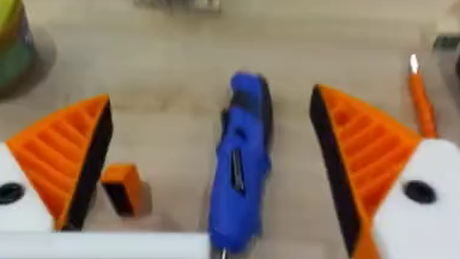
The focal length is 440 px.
the blue screwdriver width (real) (centimeters): 4.7
